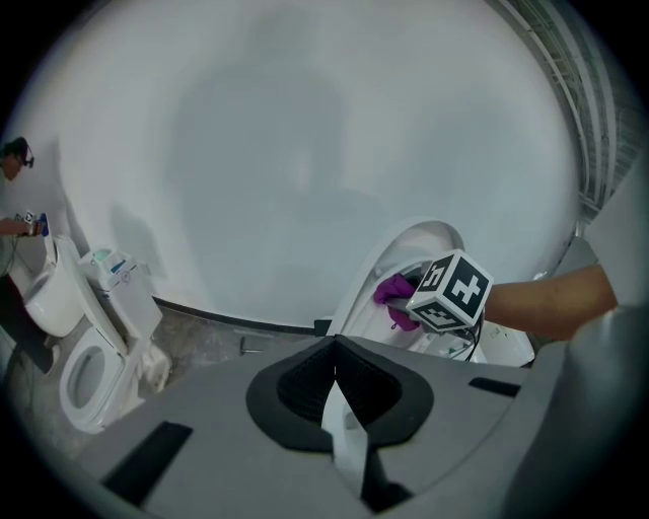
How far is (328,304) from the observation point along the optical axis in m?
0.912

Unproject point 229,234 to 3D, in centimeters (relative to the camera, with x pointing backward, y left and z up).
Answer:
(-62.2, 46.0, 11.0)

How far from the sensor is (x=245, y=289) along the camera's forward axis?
79.9cm

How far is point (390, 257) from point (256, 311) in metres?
0.892

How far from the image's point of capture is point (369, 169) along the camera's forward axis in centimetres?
53.8

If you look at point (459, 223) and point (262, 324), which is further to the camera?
point (262, 324)

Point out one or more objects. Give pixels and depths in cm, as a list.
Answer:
- cloth (390,293): 30.0 cm

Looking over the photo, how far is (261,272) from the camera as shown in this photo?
0.744 metres

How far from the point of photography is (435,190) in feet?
1.932

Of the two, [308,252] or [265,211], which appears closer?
[265,211]

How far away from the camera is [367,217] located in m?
0.643

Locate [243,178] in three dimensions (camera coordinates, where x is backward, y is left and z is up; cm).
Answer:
(-51.0, 33.6, 30.9)

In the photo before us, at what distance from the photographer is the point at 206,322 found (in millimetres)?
896

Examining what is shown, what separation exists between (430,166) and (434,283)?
0.637 metres

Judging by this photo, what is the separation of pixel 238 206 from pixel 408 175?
71.3 cm

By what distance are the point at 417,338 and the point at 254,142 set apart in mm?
966

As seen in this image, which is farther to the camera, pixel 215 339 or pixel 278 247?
pixel 215 339

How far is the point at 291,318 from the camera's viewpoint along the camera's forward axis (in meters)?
0.961
